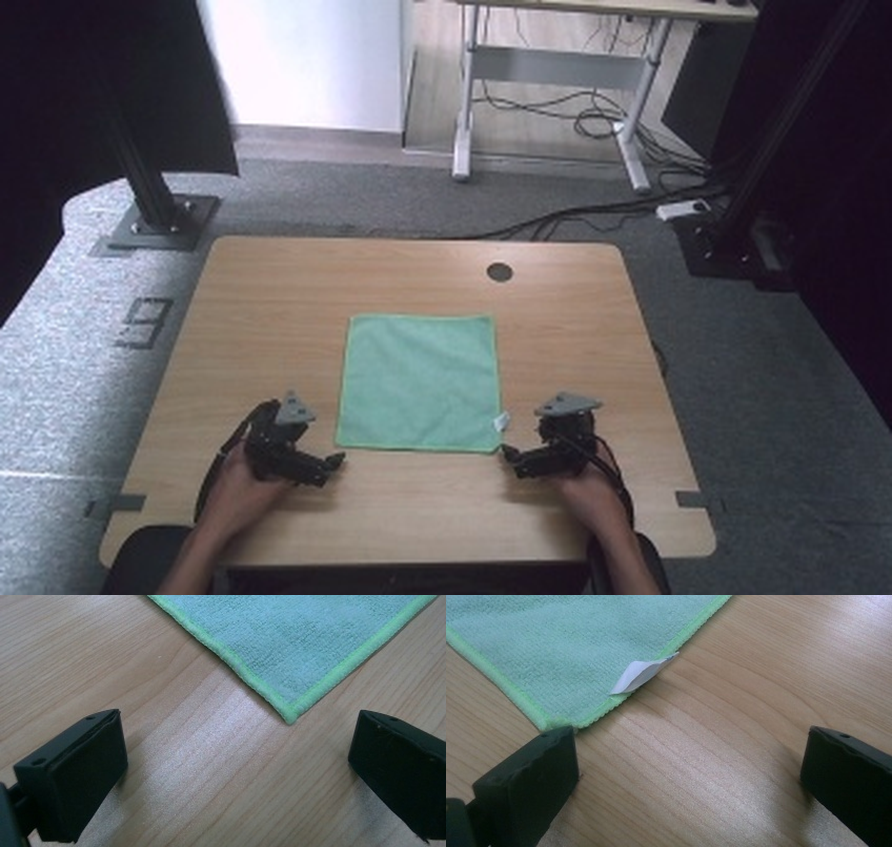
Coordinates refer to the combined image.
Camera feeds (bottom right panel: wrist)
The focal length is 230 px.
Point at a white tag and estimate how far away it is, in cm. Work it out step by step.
Location: (639, 675)
Opposite edges: (635, 661), (649, 679)
Span in pixels = √((649 − 635)² + (679 − 661)²) = 23 px
Real span ≈ 1.1 cm
Distance = focal length × real span ÷ span in pixels = 230 × 1.1 ÷ 23 = 11.0 cm
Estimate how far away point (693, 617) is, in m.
0.139
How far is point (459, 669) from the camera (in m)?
0.122
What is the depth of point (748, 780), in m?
0.097
